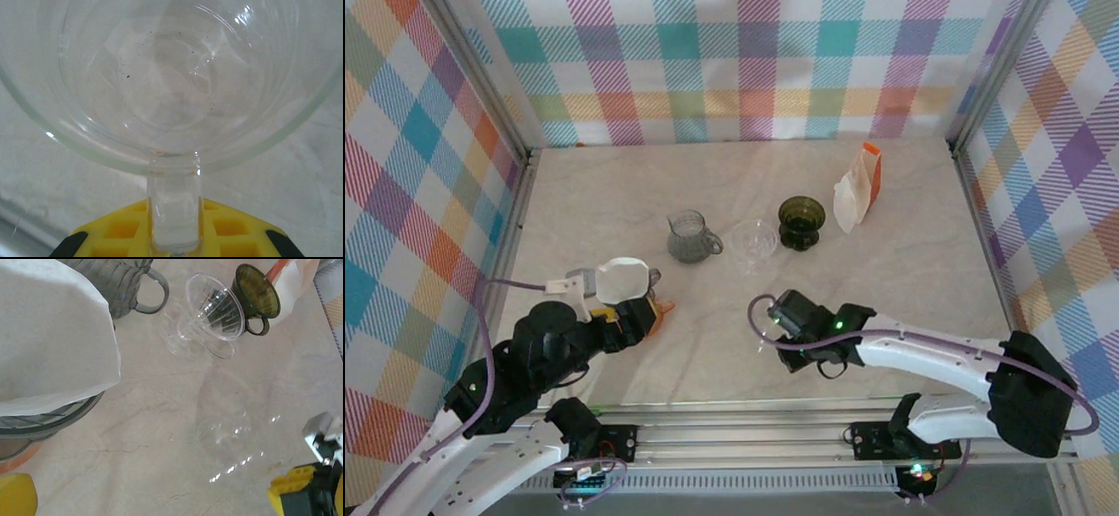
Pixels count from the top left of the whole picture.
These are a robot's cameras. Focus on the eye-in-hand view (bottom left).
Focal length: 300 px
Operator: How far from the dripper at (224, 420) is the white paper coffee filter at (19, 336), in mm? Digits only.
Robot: 330
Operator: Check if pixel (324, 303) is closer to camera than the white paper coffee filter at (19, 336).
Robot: no
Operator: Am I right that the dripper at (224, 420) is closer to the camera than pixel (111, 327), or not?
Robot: no
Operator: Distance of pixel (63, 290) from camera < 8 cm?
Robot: no
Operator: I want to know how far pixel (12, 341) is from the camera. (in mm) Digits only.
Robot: 183
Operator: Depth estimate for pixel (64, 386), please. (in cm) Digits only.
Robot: 18.6
